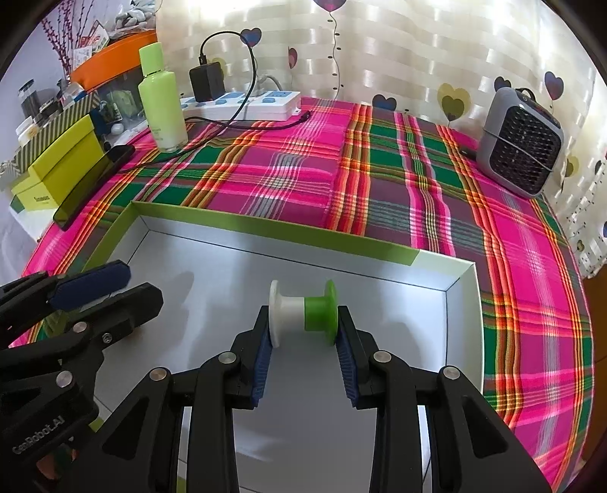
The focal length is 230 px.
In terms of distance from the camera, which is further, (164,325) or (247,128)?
(247,128)

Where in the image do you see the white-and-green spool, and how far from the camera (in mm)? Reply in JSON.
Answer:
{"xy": [303, 312], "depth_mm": 102}

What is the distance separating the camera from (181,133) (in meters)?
0.245

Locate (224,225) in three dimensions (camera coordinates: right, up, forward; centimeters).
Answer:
(-4.8, 1.8, 13.9)

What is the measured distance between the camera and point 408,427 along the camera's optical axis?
45 millimetres

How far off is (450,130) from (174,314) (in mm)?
455

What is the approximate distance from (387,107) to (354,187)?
0.261 m

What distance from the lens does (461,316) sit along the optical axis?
10.7cm

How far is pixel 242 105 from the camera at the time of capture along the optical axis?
0.847 feet

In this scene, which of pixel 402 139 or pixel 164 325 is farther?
pixel 402 139

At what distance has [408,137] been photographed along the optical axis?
26.3cm

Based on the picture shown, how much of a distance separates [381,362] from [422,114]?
17.56 inches

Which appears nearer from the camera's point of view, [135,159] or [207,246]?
[207,246]

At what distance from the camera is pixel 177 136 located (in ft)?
0.789

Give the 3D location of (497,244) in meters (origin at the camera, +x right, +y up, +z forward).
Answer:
(0.179, 0.009, 0.158)

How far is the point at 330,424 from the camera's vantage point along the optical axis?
0.311 feet

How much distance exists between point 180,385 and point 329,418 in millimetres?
75

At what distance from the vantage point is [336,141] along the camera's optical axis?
0.803ft
